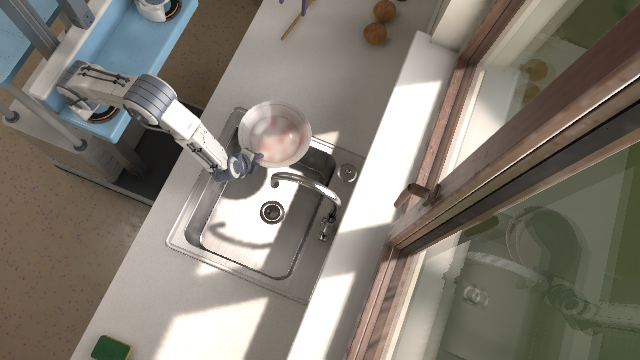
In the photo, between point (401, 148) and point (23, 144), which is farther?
point (23, 144)

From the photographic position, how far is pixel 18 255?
2.289 metres

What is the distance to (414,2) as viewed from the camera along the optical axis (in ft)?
5.983

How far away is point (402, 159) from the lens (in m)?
1.329

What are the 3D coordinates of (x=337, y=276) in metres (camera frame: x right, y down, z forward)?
(0.046, 0.253, 1.216)

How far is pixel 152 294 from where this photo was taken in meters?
1.422

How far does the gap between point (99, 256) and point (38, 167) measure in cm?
59.1

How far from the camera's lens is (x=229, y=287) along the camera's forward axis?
1.446m

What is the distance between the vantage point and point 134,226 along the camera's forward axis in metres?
2.376

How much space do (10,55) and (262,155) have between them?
0.792 metres

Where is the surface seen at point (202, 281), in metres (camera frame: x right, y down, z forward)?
(-0.366, 0.316, 1.445)

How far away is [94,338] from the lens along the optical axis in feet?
4.502

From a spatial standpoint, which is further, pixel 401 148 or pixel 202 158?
pixel 401 148

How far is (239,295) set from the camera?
1.442 metres

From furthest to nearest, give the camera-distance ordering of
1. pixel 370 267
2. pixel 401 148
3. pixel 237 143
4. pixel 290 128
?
pixel 237 143
pixel 290 128
pixel 401 148
pixel 370 267

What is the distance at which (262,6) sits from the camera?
1.762 metres

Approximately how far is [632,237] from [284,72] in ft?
44.520

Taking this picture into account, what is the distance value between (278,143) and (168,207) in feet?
1.356

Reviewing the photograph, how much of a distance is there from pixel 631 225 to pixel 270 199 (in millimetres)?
13596

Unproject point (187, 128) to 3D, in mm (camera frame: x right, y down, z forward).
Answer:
(-303, -118, 1060)

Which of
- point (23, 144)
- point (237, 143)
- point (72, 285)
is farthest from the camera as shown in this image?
point (23, 144)

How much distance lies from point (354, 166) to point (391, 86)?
34.7 centimetres
